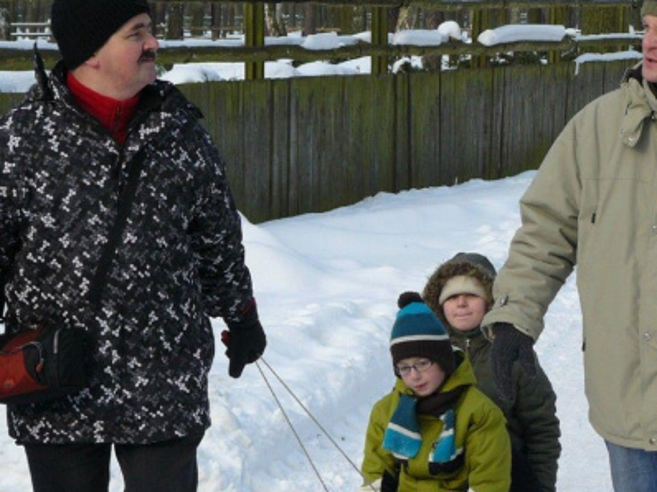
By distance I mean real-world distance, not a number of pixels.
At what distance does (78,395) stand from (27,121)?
2.03 ft

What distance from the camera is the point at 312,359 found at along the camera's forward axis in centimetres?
757

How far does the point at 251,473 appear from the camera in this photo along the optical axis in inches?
247

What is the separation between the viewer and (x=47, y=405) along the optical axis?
366cm

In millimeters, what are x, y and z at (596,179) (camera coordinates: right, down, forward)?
(631, -157, 3868)

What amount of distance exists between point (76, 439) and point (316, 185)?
8838mm

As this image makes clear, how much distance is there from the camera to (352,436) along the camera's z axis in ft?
23.5

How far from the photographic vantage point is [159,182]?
367cm

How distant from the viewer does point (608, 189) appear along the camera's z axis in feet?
12.6

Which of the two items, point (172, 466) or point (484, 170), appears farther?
point (484, 170)

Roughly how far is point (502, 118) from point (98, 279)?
40.9 ft

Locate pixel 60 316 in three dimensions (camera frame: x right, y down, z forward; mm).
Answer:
(-595, 156, 3639)

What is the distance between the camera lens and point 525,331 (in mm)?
3881

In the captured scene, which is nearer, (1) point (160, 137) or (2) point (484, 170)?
(1) point (160, 137)

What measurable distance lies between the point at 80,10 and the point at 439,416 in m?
1.89

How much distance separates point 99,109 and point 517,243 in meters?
1.06

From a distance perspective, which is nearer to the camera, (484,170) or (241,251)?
(241,251)

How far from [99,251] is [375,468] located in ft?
5.62

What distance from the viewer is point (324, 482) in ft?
21.0

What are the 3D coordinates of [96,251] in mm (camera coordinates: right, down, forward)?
(-510, 13, 3612)

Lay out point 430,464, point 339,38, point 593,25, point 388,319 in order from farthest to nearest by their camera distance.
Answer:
point 593,25 → point 339,38 → point 388,319 → point 430,464

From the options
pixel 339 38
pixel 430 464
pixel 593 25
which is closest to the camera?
pixel 430 464

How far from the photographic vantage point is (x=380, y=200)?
43.5 feet
